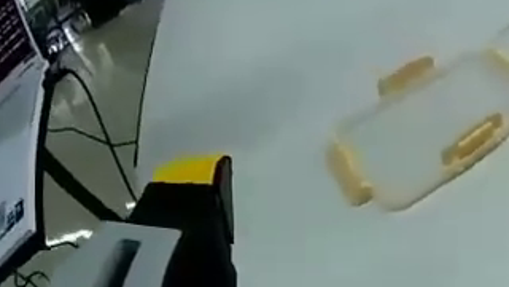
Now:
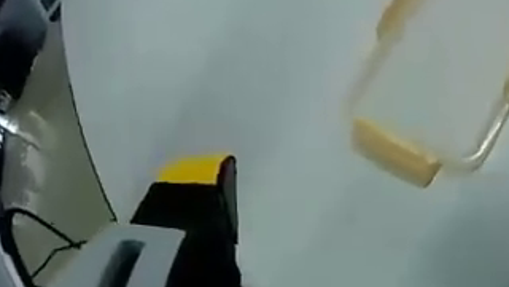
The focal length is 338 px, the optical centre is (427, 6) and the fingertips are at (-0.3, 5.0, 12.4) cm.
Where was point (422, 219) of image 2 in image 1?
[346, 228]
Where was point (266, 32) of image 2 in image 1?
[312, 65]
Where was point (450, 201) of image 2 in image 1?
[372, 223]
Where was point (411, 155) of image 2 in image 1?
[359, 181]
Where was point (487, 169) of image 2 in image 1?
[411, 212]
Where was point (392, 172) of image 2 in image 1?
[340, 188]
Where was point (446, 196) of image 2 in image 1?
[370, 218]
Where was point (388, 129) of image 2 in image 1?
[352, 159]
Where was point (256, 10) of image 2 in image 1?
[314, 47]
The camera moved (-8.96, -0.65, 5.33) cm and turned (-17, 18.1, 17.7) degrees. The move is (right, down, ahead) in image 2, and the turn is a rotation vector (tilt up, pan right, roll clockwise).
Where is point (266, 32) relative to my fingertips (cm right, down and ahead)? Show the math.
Match in image 1: (312, 65)
Lens distortion: too large to triangulate
Depth ≈ 28.5 cm
Right of the camera ≈ -14.8 cm
Down from the camera ≈ 2.4 cm
Offset = (right, down, depth) - fingertips = (-14.8, 2.4, 28.5) - (-0.3, 5.0, 12.4) = (-14.5, -2.6, 16.1) cm
Between the fingers? no
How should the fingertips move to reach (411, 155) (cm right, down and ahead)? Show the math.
Match in image 1: (359, 181)
Lens distortion: noticeable, but triangulation still works here
With the camera's turn undone = (359, 181) rotated by (17, -18.1, -17.7) degrees = (296, 106)
Shift in x = 296 - 411 = -115 px
Pixels from centre = 296 - 427 = -131 px
Depth = (focal length * move right - pixels from centre * move ahead) / shift = (338 * (-8.96) - (-131) * 5.33) / (-115) = (-3028.48 - (-698.23)) / (-115) = -2330.25 / (-115) = 20.3 cm
Right of the camera ≈ -1.1 cm
Down from the camera ≈ 9.6 cm
Offset = (right, down, depth) - fingertips = (-1.1, 9.6, 20.3) - (-0.3, 5.0, 12.4) = (-0.8, 4.6, 7.9) cm
Between the fingers? no
